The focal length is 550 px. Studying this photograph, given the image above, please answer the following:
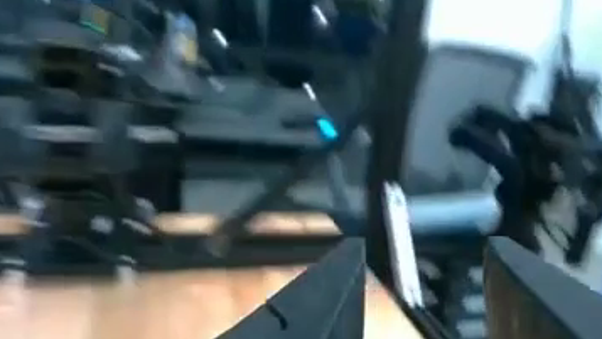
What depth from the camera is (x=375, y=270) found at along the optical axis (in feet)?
2.360

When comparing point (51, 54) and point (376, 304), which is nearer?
point (51, 54)

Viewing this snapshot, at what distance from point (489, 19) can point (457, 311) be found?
1139mm

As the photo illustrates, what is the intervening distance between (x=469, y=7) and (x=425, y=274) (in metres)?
1.035

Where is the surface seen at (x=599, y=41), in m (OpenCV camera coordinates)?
(0.864, -0.373, 1.471)

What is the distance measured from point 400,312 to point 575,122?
1.677ft

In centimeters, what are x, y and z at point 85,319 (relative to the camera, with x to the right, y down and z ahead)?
(-20.8, 14.7, 56.8)

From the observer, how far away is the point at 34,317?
0.568 meters

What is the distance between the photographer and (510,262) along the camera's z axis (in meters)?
0.088

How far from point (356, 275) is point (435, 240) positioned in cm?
71.2

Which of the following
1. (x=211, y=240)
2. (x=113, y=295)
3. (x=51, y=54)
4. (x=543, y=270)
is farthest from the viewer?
(x=211, y=240)

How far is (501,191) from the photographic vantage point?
2.940 feet

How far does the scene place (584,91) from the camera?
3.081ft

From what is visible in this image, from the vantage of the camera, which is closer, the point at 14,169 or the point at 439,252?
the point at 14,169

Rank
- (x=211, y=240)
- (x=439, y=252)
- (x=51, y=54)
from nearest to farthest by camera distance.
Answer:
(x=51, y=54) → (x=211, y=240) → (x=439, y=252)

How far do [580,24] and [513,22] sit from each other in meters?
0.196

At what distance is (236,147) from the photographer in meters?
1.217

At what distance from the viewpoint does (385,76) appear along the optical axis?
0.660m

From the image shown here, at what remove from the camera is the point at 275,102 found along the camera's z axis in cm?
136.1

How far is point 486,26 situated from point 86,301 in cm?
131.9

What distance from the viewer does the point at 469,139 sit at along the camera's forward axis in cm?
103.4

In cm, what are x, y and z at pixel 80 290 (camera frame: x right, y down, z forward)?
(-23.3, 13.0, 62.2)

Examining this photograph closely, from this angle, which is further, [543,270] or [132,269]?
[132,269]
